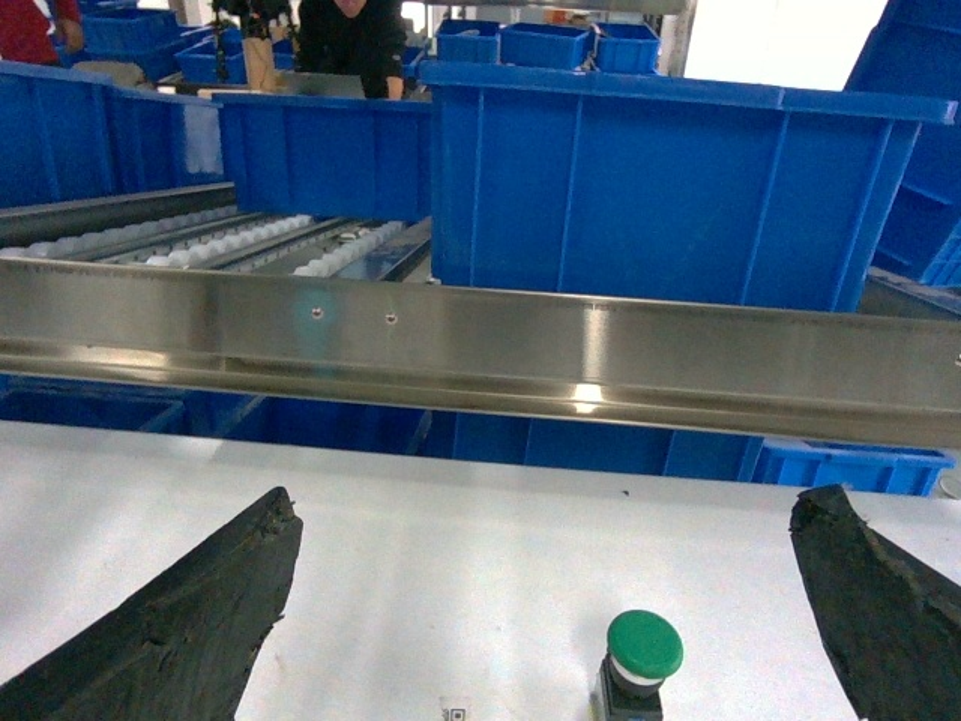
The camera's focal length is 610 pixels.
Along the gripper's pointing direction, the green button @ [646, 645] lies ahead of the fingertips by 5 inches.
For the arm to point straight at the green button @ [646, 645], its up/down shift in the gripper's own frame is 8 inches down.
